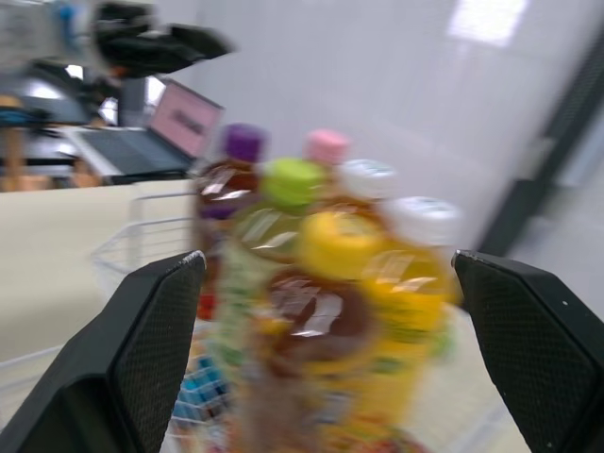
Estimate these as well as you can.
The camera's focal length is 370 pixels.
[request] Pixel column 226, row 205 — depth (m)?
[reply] Around 0.273 m.
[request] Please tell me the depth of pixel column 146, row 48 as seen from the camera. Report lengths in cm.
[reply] Estimated at 32.2 cm.
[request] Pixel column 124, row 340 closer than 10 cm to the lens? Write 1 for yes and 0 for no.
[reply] 1
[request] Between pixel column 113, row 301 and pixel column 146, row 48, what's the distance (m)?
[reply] 0.324 m
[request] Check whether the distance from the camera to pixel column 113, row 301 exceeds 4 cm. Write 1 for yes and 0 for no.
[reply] 1
